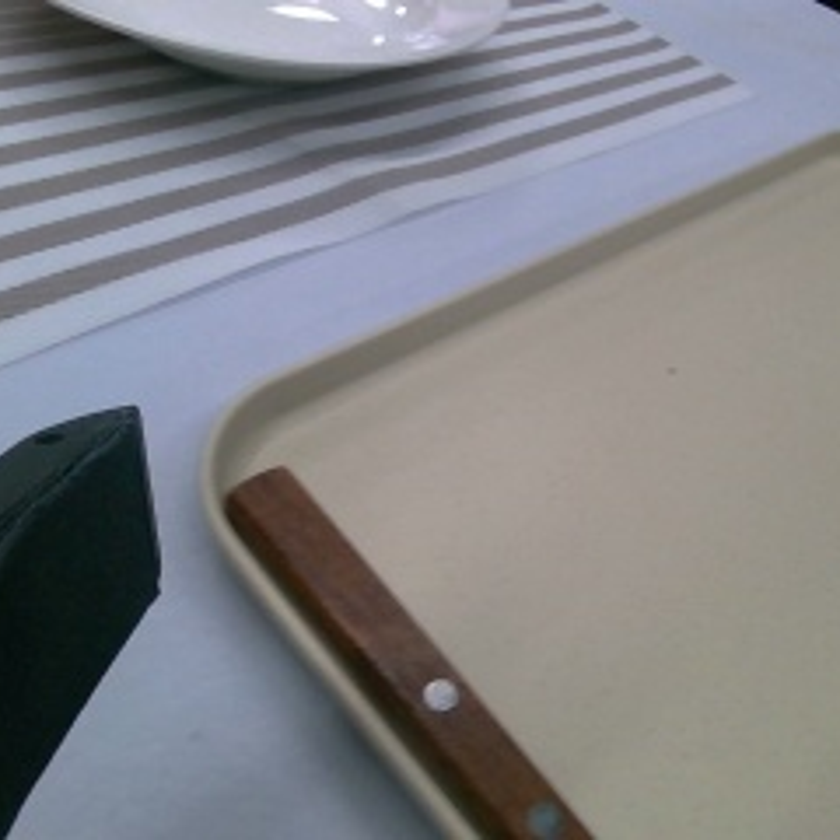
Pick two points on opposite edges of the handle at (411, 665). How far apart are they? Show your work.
True span ≈ 1.5 cm
Opposite edges: (370, 699), (435, 646)
Span in pixels = sqrt((435 - 370)^2 + (699 - 646)^2) = 84 px
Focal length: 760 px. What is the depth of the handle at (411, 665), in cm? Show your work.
Depth = focal length * true span / span in pixels = 760 * 1.5 / 84 = 13.6 cm
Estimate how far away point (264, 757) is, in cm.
14.0
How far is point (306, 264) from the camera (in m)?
0.238
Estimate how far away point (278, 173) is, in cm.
26.7
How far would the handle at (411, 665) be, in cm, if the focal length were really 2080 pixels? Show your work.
Depth = focal length * true span / span in pixels = 2080 * 1.5 / 84 = 37.1 cm
